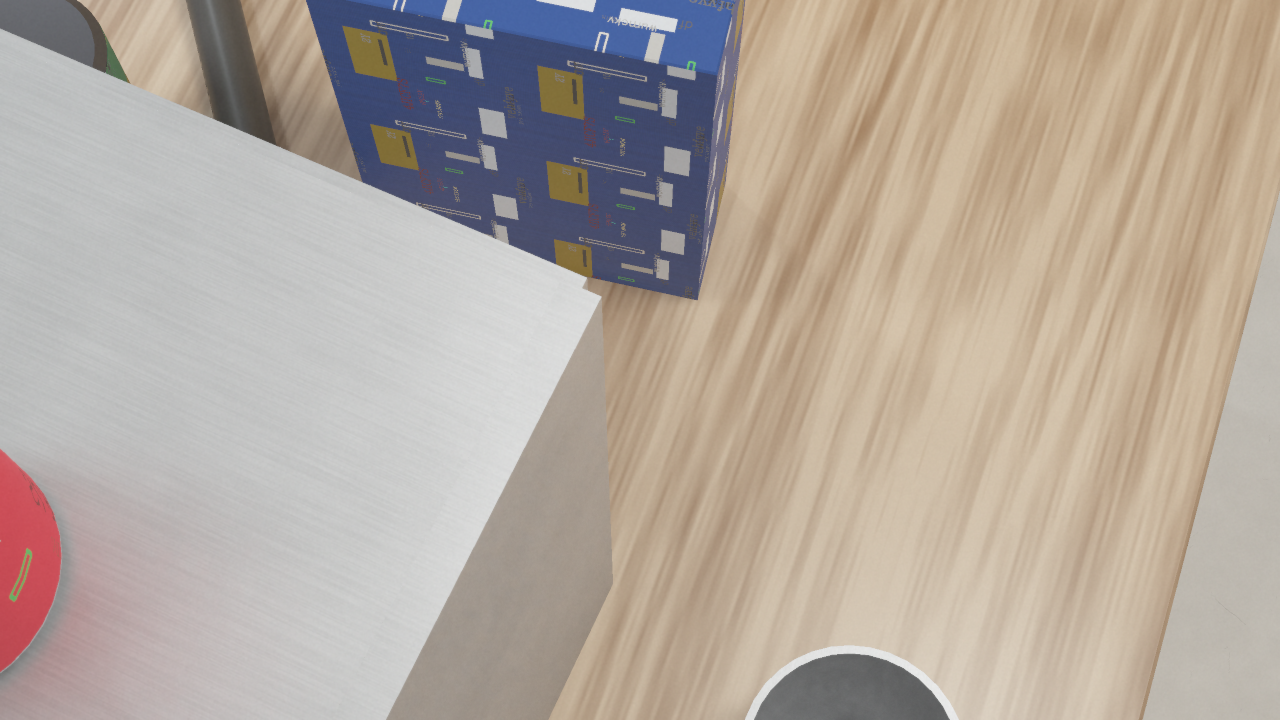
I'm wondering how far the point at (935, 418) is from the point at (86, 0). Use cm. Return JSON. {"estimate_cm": 45.4}
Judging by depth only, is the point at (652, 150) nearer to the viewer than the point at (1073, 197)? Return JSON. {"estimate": true}
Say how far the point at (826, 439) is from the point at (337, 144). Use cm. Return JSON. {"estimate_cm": 26.8}
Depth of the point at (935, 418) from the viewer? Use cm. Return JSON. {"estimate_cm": 77.9}
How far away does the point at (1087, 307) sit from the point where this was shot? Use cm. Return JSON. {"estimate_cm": 79.9}
